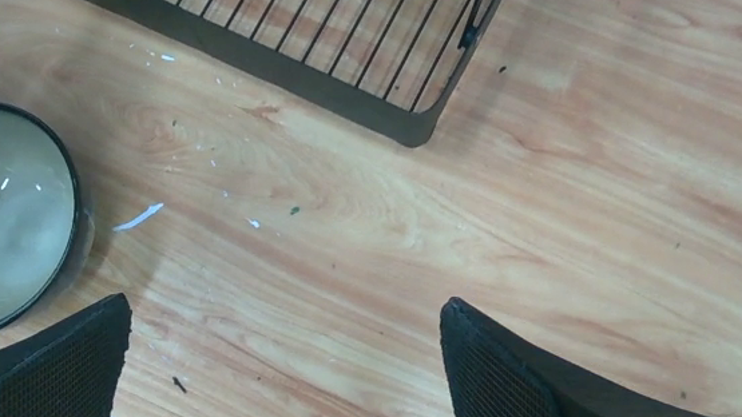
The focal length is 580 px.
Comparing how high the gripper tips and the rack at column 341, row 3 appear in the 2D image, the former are lower.
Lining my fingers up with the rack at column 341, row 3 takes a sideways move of 0.03 m right.
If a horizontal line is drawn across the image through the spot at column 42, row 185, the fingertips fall below it.
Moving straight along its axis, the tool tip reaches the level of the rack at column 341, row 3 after 0.27 m.
